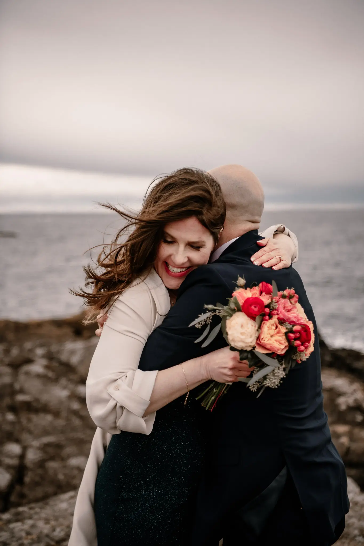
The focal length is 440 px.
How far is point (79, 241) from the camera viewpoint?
67.9 meters

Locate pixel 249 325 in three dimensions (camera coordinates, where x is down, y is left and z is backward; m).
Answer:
(0.22, -0.29, -1.87)

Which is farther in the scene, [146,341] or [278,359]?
[146,341]

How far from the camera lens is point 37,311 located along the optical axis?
3092 cm

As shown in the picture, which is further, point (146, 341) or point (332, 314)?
point (332, 314)

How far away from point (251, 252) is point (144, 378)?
0.94 meters

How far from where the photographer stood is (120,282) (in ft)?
8.53

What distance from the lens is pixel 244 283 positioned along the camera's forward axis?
2.06 metres

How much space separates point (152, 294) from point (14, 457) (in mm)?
4617

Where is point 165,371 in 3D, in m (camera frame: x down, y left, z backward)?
(0.51, 0.09, -2.26)

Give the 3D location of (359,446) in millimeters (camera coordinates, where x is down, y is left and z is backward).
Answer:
(2298, -2345, -5801)

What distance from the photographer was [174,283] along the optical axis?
2654 millimetres

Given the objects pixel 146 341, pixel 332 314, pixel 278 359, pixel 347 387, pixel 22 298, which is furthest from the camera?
pixel 22 298

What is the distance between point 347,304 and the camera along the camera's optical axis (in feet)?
94.9

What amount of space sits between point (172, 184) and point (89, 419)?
569cm

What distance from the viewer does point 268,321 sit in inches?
74.7

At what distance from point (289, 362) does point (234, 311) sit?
36 cm

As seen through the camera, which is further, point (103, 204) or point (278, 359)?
point (103, 204)

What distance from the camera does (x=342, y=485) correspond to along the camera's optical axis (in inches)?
97.7

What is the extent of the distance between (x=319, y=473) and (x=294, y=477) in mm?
154

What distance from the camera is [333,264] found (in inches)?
1686

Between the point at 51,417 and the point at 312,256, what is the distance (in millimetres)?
42809

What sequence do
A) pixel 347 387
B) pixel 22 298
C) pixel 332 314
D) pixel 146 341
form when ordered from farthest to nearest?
pixel 22 298
pixel 332 314
pixel 347 387
pixel 146 341
